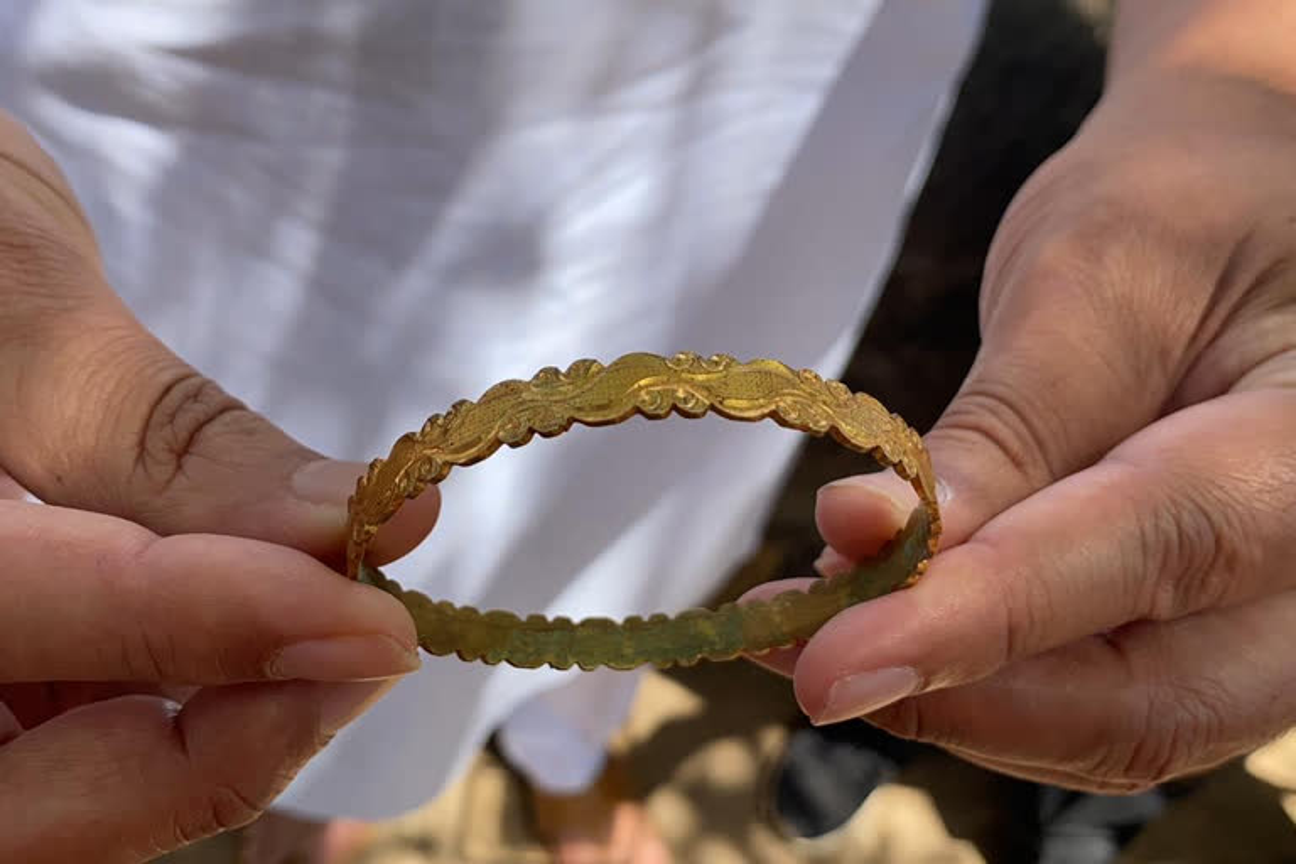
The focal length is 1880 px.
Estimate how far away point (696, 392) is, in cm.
21.0
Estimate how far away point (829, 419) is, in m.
0.214
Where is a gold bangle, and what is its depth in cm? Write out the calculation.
Pixel: (655, 404)
Endpoints: (351, 530), (934, 480)
Span in pixels = √((934 − 351)² + (530 − 480)²) = 585 px
True span ≈ 6.7 cm
Depth = focal length × true span / span in pixels = 1880 × 6.7 / 585 = 21.5 cm
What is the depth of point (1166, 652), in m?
0.237
